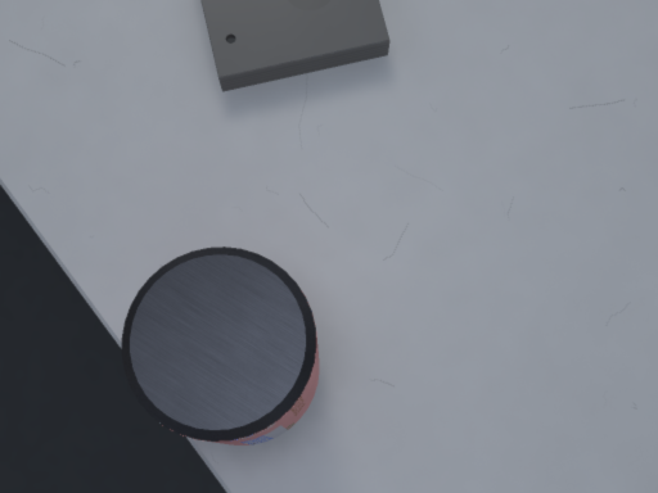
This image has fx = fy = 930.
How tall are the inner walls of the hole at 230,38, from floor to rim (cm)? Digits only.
0.4

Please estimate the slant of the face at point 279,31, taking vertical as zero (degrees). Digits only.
90

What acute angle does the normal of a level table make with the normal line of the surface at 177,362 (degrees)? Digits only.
0

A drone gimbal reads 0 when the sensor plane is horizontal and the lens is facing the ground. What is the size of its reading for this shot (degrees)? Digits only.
13

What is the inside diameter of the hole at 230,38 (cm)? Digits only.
0.5

